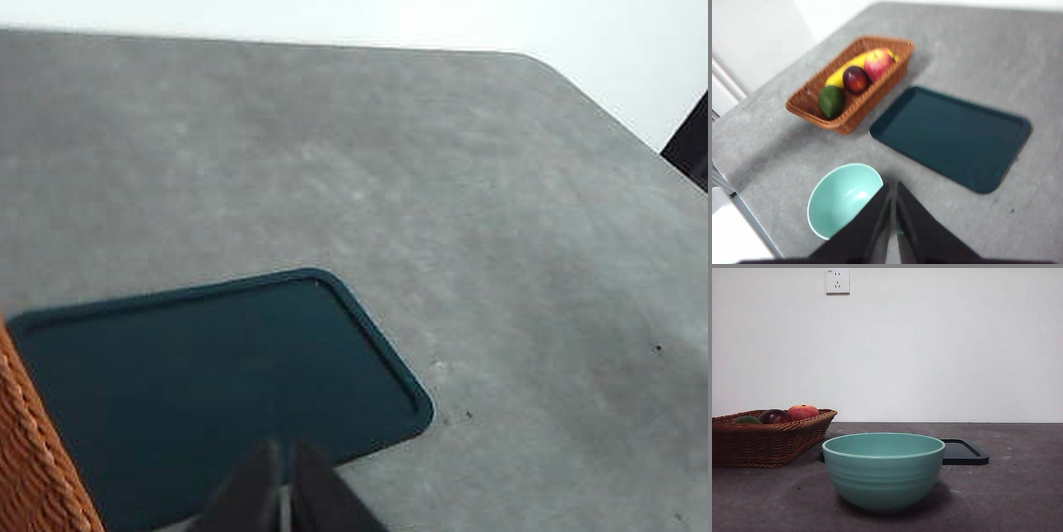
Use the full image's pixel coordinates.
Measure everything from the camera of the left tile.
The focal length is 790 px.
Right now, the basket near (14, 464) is 29.7 centimetres from the gripper tips.
